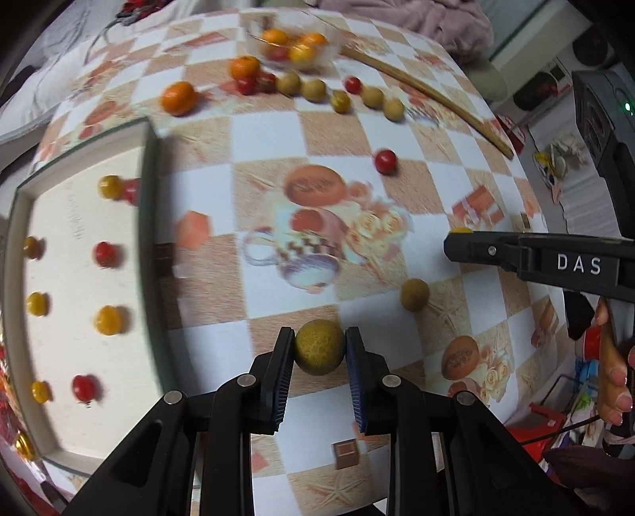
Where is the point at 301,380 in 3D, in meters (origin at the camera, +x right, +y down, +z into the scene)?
(-0.013, 0.079, 0.163)

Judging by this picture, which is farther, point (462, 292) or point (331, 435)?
point (462, 292)

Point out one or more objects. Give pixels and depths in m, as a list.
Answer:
- brownish-green fruit (320,347): 0.106 m
- tray (149,222): 0.151 m

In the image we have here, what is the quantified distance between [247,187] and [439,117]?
28.0 centimetres

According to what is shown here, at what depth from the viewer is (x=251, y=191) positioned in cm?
18.2

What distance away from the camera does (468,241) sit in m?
0.128

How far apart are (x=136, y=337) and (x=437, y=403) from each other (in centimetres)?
18.8

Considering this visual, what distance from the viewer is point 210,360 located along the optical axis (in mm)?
152

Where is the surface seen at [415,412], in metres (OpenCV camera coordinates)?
(0.029, 0.043, 0.061)

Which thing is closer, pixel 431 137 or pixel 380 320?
pixel 380 320

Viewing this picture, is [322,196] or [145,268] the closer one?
[145,268]

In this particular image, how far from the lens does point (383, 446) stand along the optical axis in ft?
0.521

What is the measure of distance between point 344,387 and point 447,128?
0.335 metres

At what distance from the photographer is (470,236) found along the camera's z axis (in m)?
0.127

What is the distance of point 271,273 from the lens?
0.174 m

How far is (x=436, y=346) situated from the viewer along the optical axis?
191 mm

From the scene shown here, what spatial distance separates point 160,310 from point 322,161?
180 mm

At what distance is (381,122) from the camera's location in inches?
9.07
